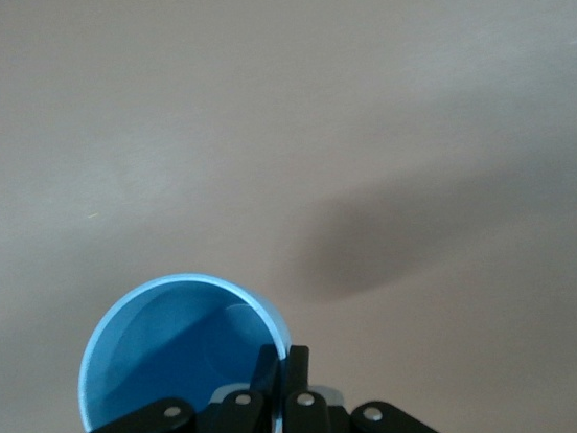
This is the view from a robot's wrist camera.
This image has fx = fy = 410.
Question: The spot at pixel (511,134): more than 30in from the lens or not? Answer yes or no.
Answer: No.

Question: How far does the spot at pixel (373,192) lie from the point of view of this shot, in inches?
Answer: 13.7in.

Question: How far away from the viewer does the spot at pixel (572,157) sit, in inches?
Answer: About 13.1in from the camera.

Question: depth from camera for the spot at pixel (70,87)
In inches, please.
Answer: The camera is 13.8in from the spot at pixel (70,87).

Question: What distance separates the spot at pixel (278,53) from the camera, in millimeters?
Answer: Roughly 335mm.

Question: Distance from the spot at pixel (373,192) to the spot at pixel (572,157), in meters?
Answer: Approximately 0.171m.

